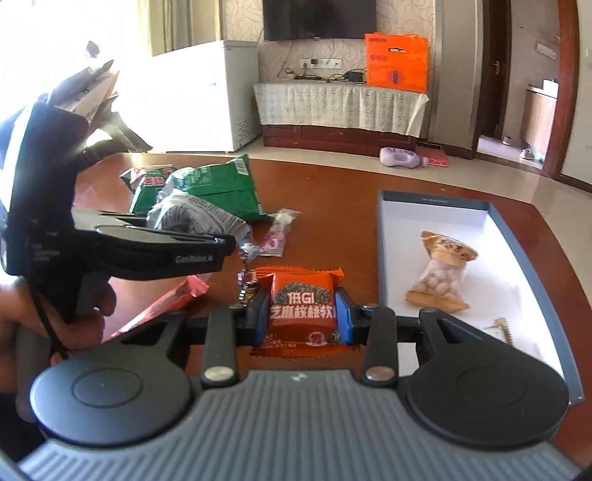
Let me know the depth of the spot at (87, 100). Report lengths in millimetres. 795 mm
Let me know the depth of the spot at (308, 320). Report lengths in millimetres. 108 mm
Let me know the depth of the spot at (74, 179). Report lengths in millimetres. 100 mm
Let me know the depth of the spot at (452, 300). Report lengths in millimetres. 219 mm
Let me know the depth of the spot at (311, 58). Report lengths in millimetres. 1926 mm
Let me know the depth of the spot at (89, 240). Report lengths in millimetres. 104 mm
